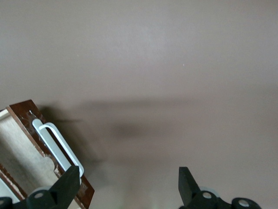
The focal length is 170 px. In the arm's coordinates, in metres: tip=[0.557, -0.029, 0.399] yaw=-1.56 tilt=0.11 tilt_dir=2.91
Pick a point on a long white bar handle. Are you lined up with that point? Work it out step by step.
Long white bar handle: pixel (55, 146)
Spot straight below the gripper: (139, 90)
Offset right in the image ≈ -0.217 m
Offset up in the image ≈ -0.121 m
Image right, in the arm's axes = (cos(yaw), sin(yaw)) = (cos(-1.56), sin(-1.56)) = (0.011, -1.000)
Image up, in the arm's axes = (-sin(yaw), cos(yaw)) = (1.000, 0.011)
Move = offset right × image right + offset up × image up = -0.217 × (0.011, -1.000) + (-0.121) × (1.000, 0.011) = (-0.123, 0.216) m
Target = tip + move = (0.557, -0.029) + (-0.123, 0.216) = (0.434, 0.187) m
Length of the move = √((-0.123)² + 0.216²) = 0.249 m
Lined up (within 0.02 m)? 0.249 ≥ 0.02, so no
